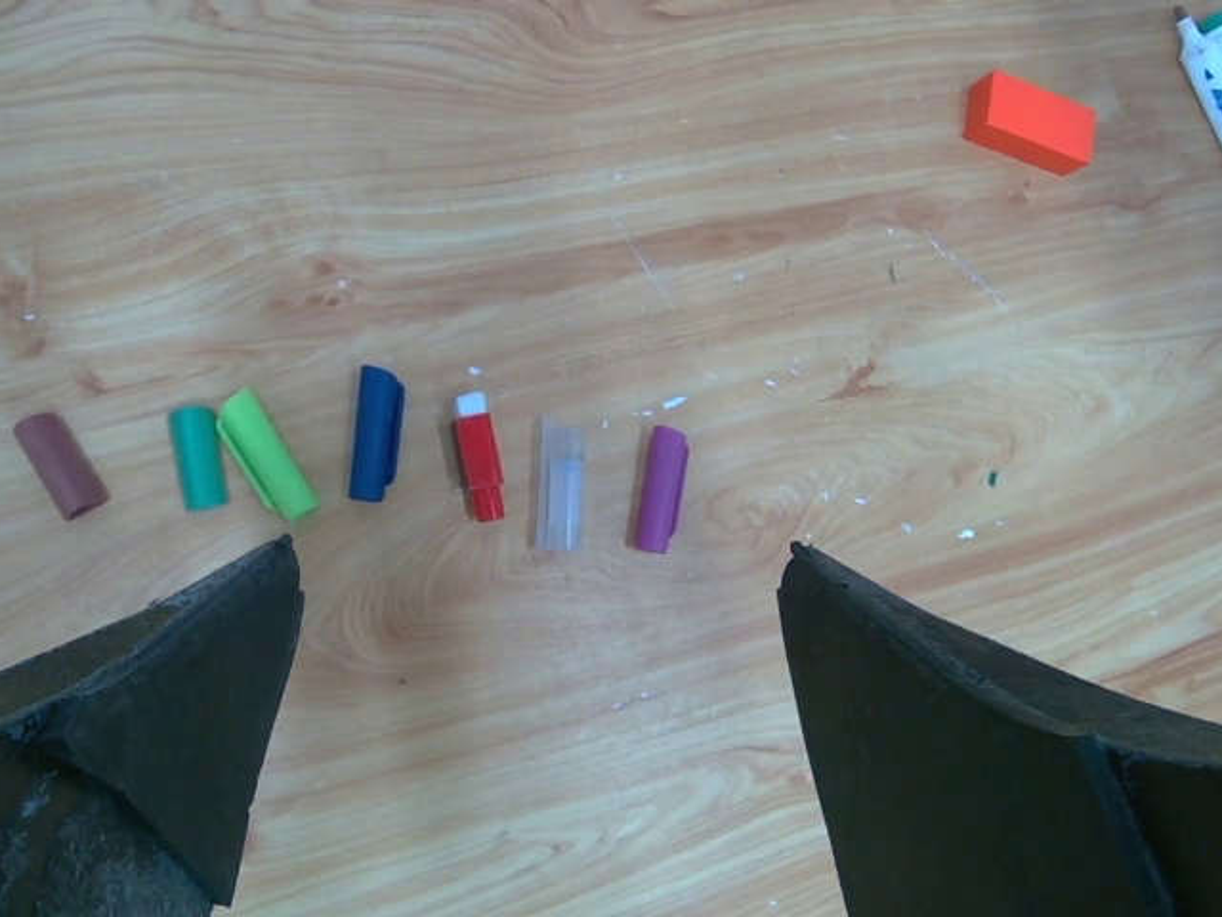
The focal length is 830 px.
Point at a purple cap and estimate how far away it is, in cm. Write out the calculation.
Position in the image: (667, 447)
Edges: (652, 550), (672, 428)
Span in pixels = √((672 - 652)² + (550 - 428)²) = 124 px
Actual span ≈ 4.1 cm
Distance = focal length · actual span / span in pixels = 830 · 4.1 / 124 = 27.4 cm
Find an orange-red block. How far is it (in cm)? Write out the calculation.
Position in the image: (1032, 125)
Edges: (969, 98), (1093, 148)
Span in pixels = √((1093 - 969)² + (148 - 98)²) = 134 px
Actual span ≈ 5.5 cm
Distance = focal length · actual span / span in pixels = 830 · 5.5 / 134 = 34.1 cm
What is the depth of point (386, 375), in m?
0.26
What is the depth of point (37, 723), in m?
0.07
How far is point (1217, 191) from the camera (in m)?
0.36
